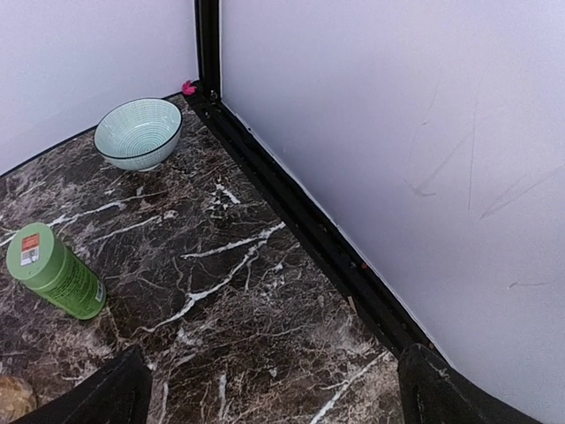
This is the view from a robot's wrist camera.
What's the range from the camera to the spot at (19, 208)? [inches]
12.3 inches
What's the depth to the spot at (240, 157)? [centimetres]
41.3 centimetres
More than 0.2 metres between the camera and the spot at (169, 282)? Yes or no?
Yes
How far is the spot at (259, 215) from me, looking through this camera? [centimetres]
34.1 centimetres
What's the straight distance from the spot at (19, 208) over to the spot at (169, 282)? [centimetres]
25.7 centimetres
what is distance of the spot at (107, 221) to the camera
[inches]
12.5 inches
